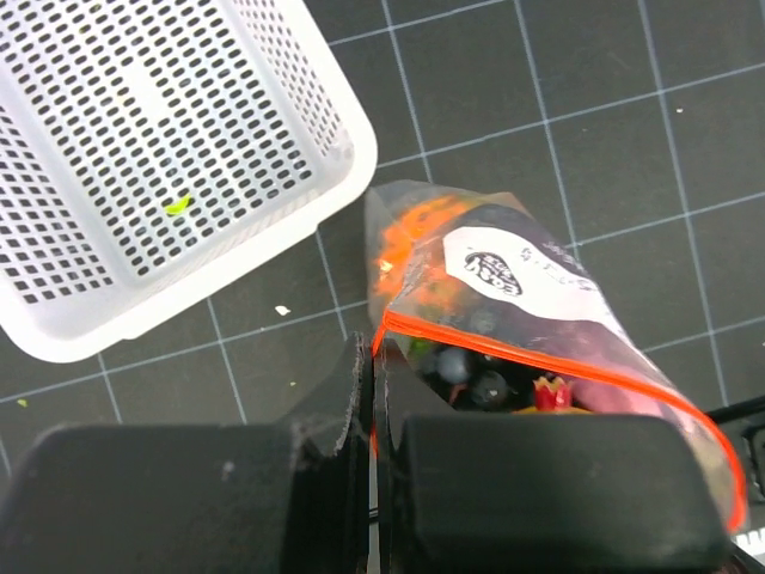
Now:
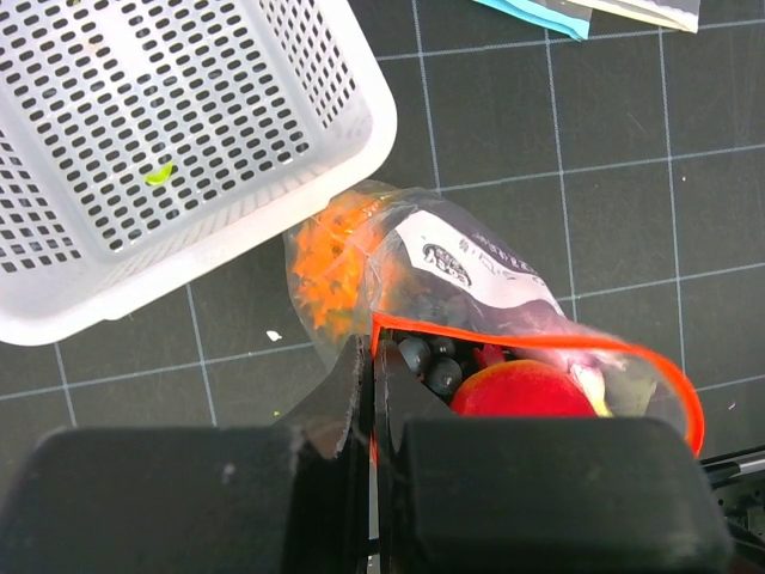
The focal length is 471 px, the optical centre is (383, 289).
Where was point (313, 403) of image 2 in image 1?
on the gripper
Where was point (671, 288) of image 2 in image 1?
[680, 225]
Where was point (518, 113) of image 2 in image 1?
[494, 69]
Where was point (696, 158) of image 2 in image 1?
[690, 88]
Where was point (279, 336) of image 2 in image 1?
[287, 310]
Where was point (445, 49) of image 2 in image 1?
[414, 19]
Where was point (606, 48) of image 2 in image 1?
out of view
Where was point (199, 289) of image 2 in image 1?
hidden
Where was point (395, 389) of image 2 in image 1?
on the gripper
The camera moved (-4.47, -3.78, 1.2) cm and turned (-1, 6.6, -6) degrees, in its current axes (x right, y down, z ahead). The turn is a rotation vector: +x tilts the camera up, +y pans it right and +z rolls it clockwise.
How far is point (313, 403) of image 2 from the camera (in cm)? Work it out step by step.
Same point in image 1: it moves with the camera, so can't triangulate
Depth ≈ 8.9 cm
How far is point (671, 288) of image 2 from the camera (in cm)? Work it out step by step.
Same point in image 1: (680, 225)
Lens distortion: small
With the camera's turn undone = (680, 225) rotated by (1, -6.6, 6) degrees = (615, 248)
Parallax in x = 615 - 671 = -56 px
Pixels from centre = 615 - 383 = 232 px
Depth = (focal length * move right - pixels from centre * move ahead) / parallax = (471 * (-4.47) - 232 * 1.2) / (-56) = (-2105.37 - 278.4) / (-56) = -2383.77 / (-56) = 42.6 cm
